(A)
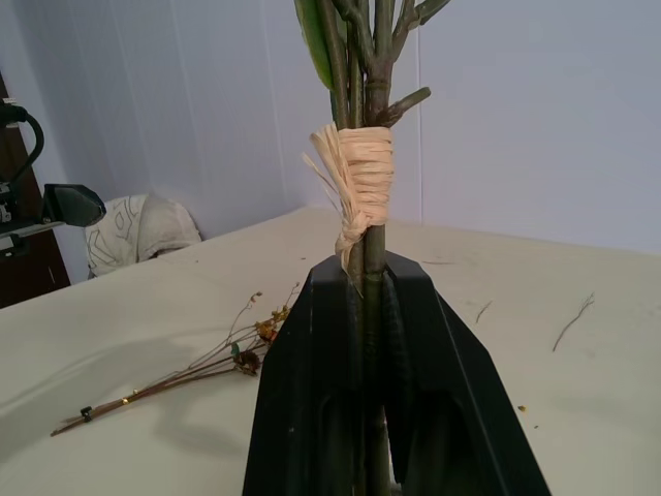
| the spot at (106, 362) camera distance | 42 cm |
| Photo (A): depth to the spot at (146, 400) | 36 cm |
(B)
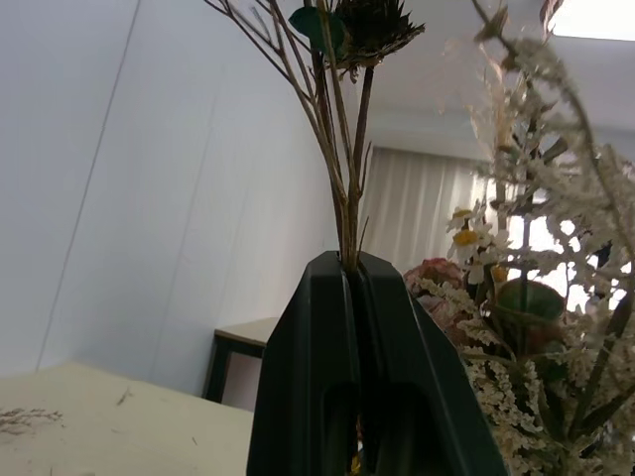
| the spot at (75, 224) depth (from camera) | 76 cm |
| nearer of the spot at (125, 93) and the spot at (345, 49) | The spot at (345, 49) |
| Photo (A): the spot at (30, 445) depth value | 31 cm |
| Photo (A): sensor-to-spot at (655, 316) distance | 42 cm |
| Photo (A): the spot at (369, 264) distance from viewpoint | 8 cm |
